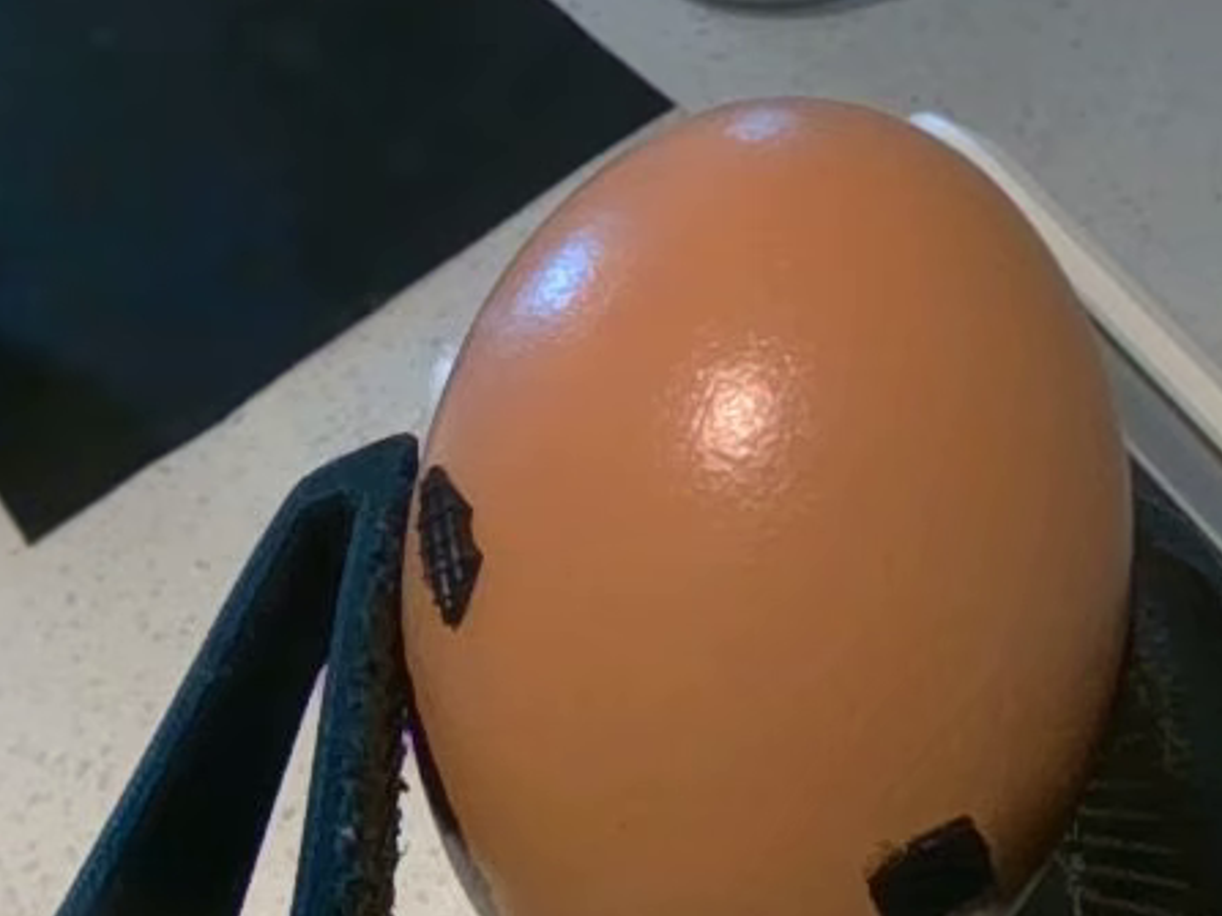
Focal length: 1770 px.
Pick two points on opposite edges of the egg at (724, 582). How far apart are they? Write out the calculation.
Actual size ≈ 3.7 cm
Edges: (403, 582), (1127, 582)
Size in pixels = 1127 - 403 = 724 px
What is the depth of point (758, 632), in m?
0.078
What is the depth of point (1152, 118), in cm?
55.3
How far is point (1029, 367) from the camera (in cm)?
8.4
